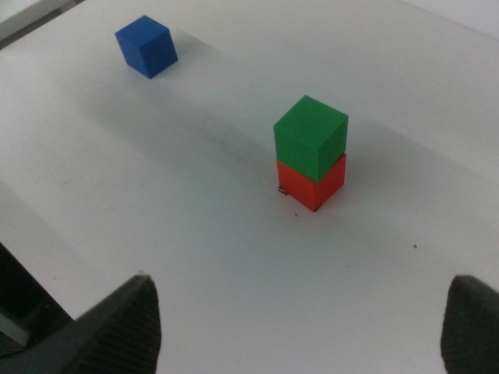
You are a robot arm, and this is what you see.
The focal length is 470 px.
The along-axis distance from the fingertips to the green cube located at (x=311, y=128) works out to 31 cm.
